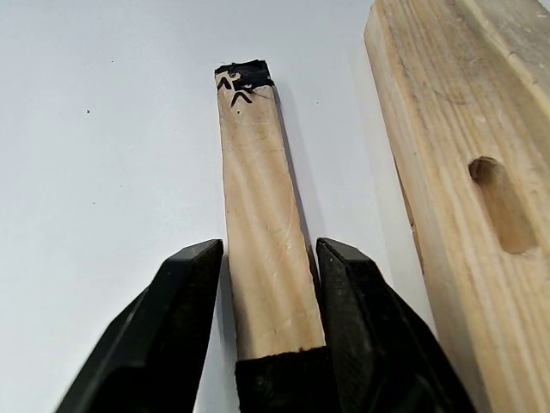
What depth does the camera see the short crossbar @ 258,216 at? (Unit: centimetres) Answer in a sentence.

From the lens, the short crossbar @ 258,216 is about 9.9 centimetres away.

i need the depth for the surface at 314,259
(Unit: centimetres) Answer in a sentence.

The camera is separated from the surface at 314,259 by 10.8 centimetres.

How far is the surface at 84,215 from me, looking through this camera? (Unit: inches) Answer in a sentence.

In camera coordinates, the surface at 84,215 has a depth of 4.6 inches.

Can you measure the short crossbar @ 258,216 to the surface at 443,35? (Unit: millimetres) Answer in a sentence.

The straight-line distance between the short crossbar @ 258,216 and the surface at 443,35 is 123 millimetres.

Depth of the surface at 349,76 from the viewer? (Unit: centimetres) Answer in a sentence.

Looking through the camera, the surface at 349,76 is about 14.4 centimetres away.

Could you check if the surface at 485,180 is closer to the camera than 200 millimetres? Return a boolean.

true

